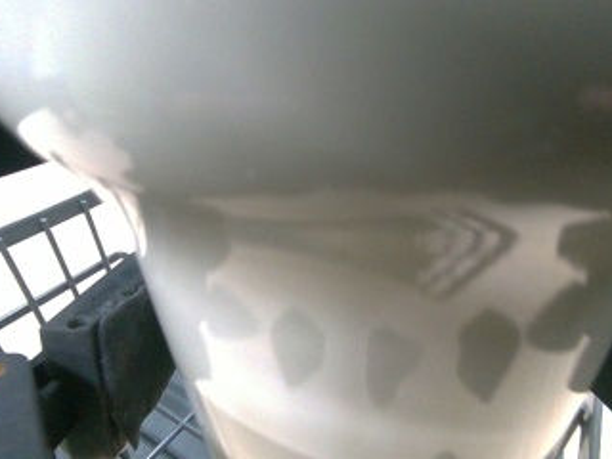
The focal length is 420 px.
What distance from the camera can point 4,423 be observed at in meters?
0.052

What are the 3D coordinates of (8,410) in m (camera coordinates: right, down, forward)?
(-0.037, 0.023, 0.054)

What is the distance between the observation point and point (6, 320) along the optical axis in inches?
7.94

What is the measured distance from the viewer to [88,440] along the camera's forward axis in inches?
2.65

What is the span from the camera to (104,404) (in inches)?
2.57

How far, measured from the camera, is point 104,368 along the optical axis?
0.214 feet

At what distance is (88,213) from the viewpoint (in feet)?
0.714

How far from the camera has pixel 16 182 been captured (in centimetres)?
47.6

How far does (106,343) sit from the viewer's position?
0.064 meters

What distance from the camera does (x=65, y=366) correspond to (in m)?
0.064

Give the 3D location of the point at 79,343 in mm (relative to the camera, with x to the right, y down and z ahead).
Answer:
(-33, 17, 63)
